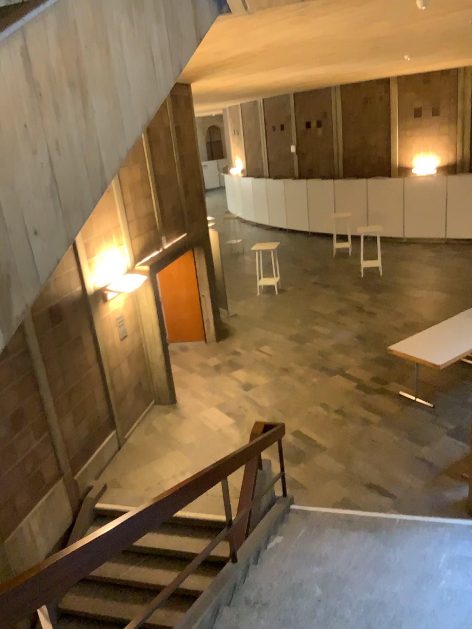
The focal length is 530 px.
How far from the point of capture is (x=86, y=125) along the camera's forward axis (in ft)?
7.57

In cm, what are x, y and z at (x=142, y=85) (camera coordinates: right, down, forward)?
(-49, -119, 282)

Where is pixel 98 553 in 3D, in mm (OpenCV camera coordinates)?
(-504, 906, 1940)

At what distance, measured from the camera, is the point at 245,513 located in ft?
13.5

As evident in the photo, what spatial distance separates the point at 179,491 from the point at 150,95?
2125 mm

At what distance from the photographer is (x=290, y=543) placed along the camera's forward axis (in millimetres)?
4258

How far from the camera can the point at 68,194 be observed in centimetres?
215

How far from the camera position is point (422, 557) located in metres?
3.98

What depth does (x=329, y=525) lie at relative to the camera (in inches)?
179

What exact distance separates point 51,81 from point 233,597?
10.2 feet

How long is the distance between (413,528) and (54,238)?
12.5ft

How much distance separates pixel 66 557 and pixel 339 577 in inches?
100

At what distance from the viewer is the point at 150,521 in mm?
2355

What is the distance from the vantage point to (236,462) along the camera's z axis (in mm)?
3303

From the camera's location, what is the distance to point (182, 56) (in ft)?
11.3

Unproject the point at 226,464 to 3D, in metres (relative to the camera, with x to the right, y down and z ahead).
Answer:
(-0.05, 0.96, 3.20)

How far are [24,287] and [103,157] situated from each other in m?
0.85
